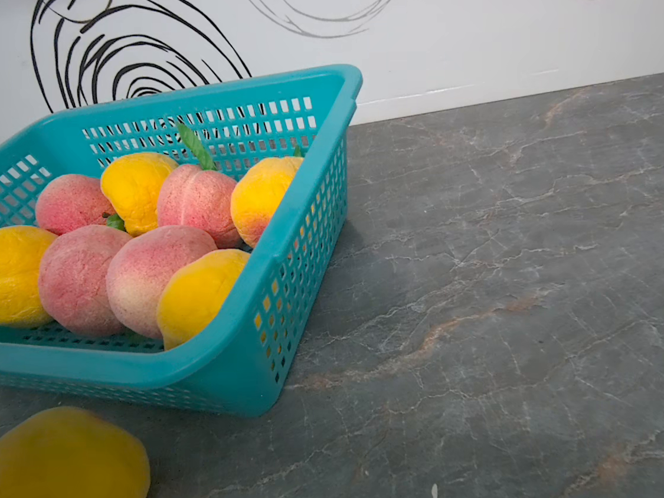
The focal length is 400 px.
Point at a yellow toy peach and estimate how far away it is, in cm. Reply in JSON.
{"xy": [260, 190], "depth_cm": 28.6}
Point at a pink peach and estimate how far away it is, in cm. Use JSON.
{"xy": [193, 202], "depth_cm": 30.8}
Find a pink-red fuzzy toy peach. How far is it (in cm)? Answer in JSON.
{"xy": [150, 258], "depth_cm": 25.6}
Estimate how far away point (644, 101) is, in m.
0.37
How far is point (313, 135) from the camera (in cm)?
33.6
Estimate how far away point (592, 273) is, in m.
0.26
